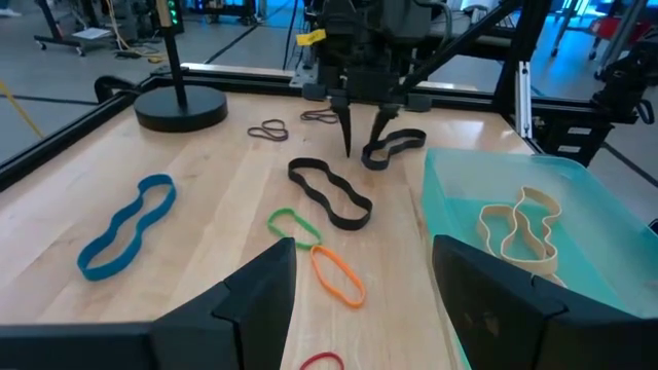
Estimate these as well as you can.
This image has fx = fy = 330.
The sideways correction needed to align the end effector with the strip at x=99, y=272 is 0.216 m to the left.
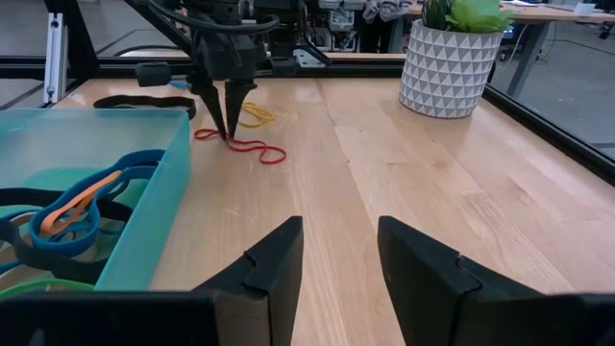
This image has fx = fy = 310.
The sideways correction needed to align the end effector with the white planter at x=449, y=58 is 0.186 m to the right.
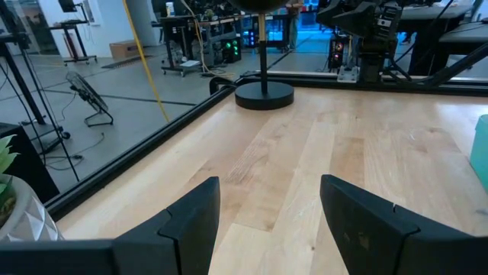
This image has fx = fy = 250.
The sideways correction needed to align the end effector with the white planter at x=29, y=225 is 0.140 m to the left.
